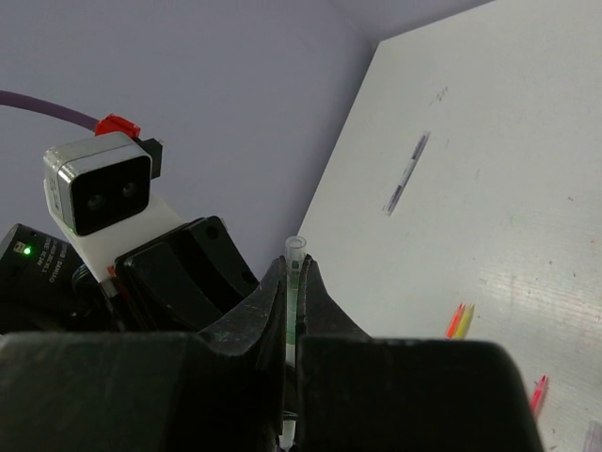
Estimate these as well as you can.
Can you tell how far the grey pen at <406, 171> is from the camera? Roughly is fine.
62cm
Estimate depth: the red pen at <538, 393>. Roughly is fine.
36cm
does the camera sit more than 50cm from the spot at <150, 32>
yep
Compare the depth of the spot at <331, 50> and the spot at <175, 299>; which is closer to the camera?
the spot at <175, 299>
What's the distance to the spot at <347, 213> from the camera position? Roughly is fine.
71cm
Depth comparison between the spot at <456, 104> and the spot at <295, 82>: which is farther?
the spot at <295, 82>
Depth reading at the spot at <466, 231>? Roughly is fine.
50cm
